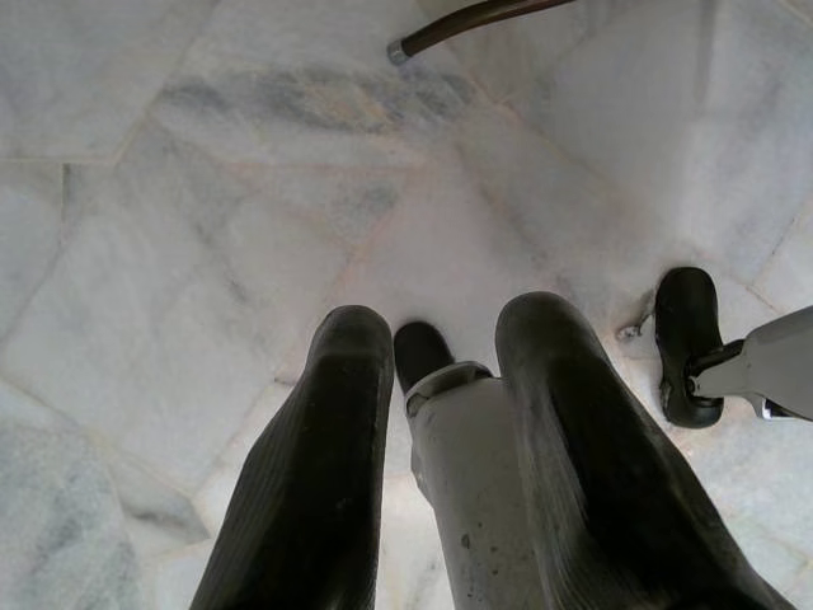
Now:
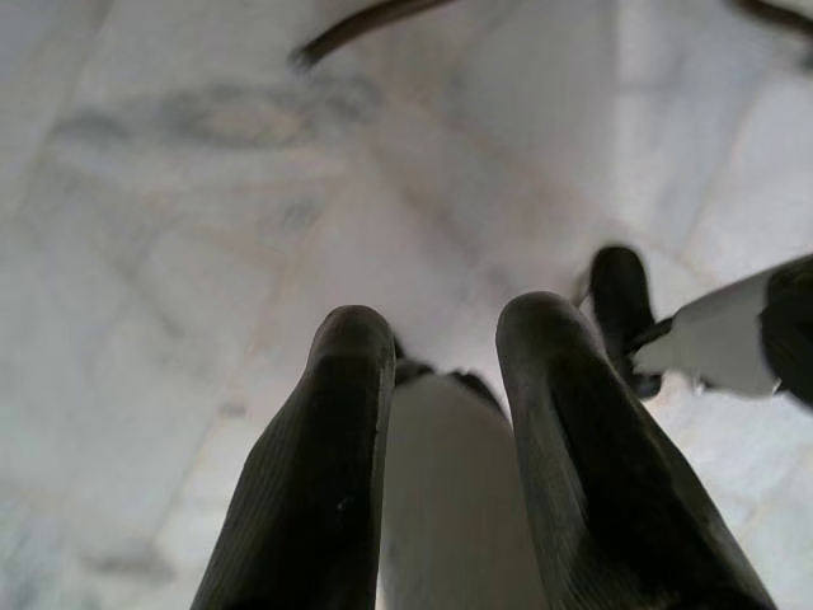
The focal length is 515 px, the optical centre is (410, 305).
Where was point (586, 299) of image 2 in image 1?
[649, 317]
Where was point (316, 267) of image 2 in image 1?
[386, 252]
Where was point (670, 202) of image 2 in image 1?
[747, 231]
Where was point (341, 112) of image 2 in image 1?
[429, 106]
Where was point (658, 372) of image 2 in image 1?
[721, 396]
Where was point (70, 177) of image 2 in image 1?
[167, 140]
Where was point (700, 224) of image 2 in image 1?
[777, 256]
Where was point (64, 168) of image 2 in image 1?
[163, 131]
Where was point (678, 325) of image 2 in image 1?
[750, 350]
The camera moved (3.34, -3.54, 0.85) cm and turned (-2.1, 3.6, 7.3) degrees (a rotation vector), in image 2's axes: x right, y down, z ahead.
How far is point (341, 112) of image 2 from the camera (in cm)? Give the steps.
In image 1: (429, 106)
Lens distortion: small
Corrected for the turn = (429, 106) rotated by (2.1, -3.6, -7.3) degrees = (370, 85)
Parallax in x = 370 - 341 = 29 px
Pixels from centre = 370 - 410 = -40 px
Depth = (focal length * move right - pixels from centre * move ahead) / parallax = (515 * 3.34 - (-40) * 0.85) / 29 = (1720.1 - (-34)) / 29 = 1754.1 / 29 = 60.5 cm
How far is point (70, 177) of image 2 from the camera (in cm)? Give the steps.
In image 1: (167, 140)
Lens distortion: small
Corrected for the turn = (167, 140) rotated by (2.1, -3.6, -7.3) degrees = (102, 149)
Parallax in x = 102 - 70 = 32 px
Pixels from centre = 102 - 410 = -308 px
Depth = (focal length * move right - pixels from centre * move ahead) / parallax = (515 * 3.34 - (-308) * 0.85) / 32 = (1720.1 - (-261.8)) / 32 = 1981.9 / 32 = 61.9 cm
